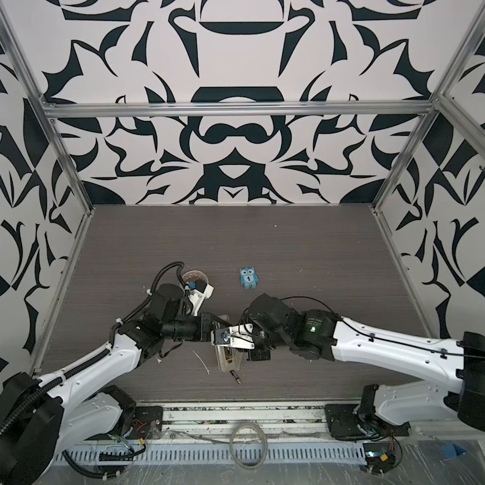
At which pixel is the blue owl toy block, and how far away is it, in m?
(248, 276), 1.004 m
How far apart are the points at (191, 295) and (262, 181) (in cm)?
60.9
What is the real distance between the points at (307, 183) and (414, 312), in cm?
57.6
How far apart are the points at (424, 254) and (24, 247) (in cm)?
124.2
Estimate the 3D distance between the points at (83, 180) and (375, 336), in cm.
110.2
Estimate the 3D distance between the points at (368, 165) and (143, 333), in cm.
98.8
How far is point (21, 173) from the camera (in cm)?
87.4
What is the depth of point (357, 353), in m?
0.509
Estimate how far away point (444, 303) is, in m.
0.917
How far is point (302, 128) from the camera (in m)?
1.022
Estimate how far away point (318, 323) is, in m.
0.554
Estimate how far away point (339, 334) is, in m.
0.526
